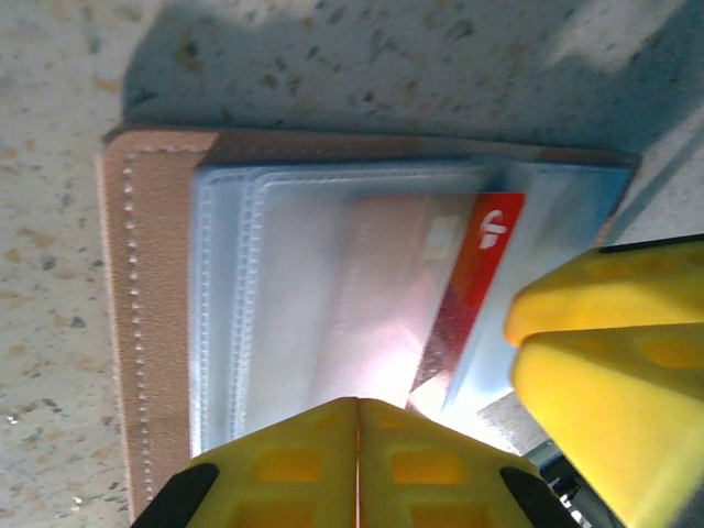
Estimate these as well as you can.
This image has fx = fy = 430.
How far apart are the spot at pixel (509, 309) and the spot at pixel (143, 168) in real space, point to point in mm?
About 100 mm.
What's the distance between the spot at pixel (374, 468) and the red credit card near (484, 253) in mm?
About 68 mm, straight-line.
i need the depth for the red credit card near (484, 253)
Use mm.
It's about 113 mm away.
